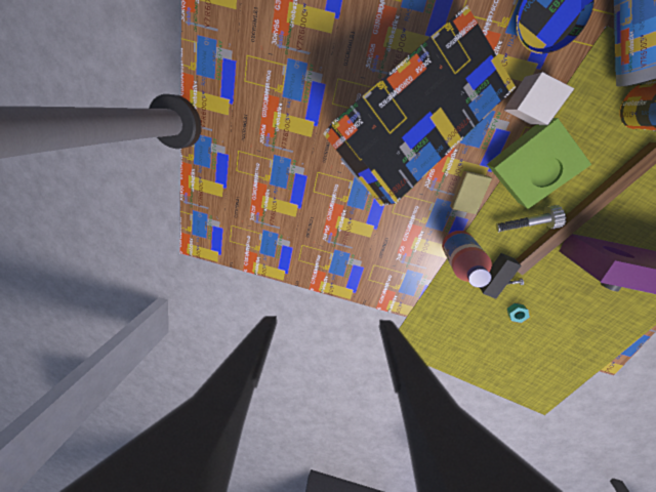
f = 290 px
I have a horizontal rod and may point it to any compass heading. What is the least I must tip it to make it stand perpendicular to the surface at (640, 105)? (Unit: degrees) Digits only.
0
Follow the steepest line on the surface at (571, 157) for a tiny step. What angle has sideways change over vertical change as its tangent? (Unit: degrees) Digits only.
90
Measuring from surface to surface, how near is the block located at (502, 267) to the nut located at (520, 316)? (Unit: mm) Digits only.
56
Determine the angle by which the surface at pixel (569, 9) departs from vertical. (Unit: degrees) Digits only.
90
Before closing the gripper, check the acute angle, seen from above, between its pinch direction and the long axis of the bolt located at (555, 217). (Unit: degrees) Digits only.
18
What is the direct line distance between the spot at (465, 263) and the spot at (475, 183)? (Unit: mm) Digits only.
137
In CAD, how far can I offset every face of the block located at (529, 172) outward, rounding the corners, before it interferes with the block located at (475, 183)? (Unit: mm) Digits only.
8
